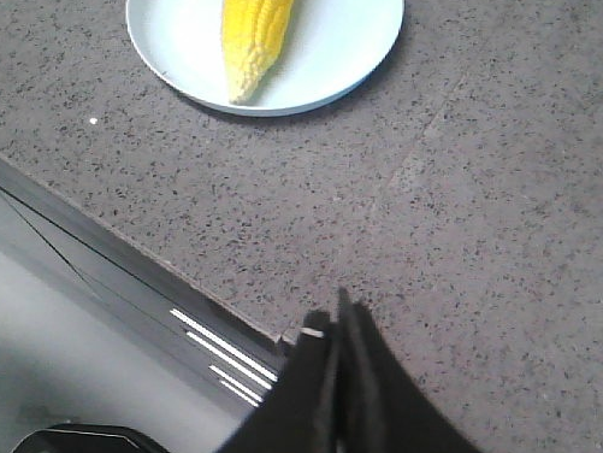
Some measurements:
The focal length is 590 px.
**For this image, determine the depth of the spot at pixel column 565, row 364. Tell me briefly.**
Approximately 0.304 m.

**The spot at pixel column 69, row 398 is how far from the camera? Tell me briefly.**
About 1.174 m from the camera.

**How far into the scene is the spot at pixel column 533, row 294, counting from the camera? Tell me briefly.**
0.321 m or so.

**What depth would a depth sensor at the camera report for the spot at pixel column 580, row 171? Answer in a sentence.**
I'd estimate 0.352 m.

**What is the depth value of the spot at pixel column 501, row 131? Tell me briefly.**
0.366 m.

